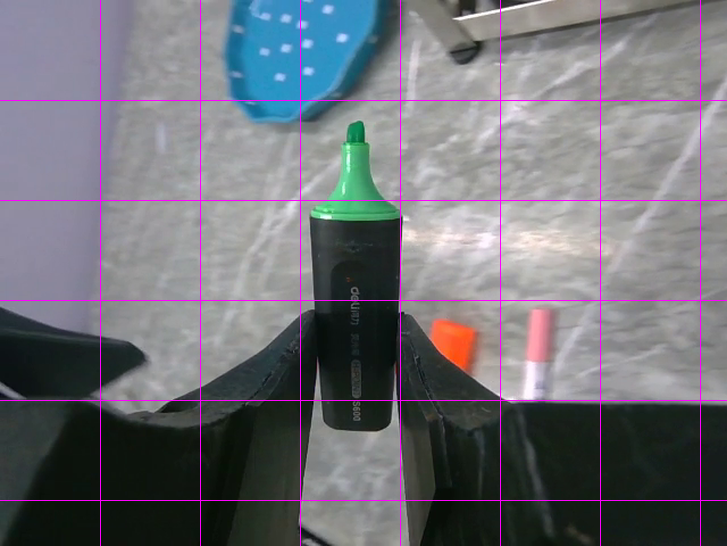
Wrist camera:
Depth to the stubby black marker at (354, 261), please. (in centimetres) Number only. 12.8
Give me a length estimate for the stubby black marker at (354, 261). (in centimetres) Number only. 9.6
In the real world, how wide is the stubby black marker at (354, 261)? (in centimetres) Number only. 2.5
